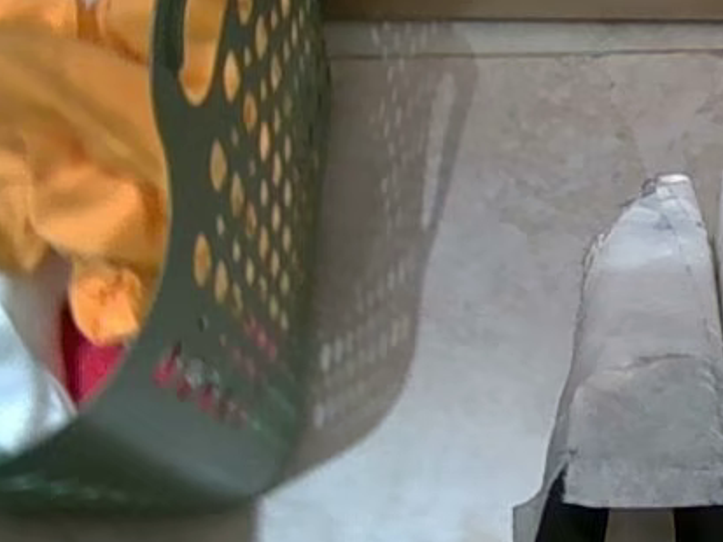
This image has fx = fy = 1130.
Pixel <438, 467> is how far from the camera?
Approx. 26.9 inches.

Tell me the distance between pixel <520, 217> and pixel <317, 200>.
Approx. 5.0 inches.

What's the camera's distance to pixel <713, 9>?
Approx. 28.7 inches.

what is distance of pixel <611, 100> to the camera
Approx. 28.7 inches.

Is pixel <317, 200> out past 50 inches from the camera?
Nope.

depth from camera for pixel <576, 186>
Approx. 28.1 inches.

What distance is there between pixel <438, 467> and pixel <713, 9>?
Approx. 13.8 inches.

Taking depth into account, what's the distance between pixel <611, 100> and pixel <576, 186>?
Approx. 2.6 inches.

